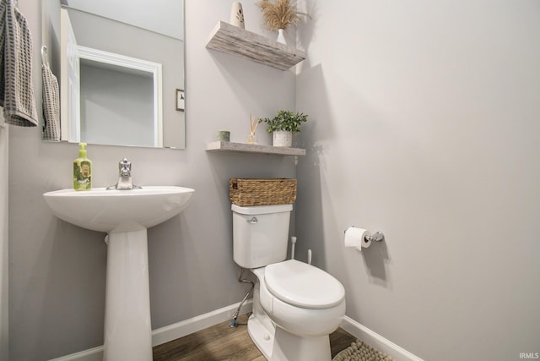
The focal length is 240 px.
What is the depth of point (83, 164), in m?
1.081
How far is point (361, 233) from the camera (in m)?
1.310
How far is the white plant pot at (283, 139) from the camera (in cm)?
162.5
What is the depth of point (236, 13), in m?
1.439
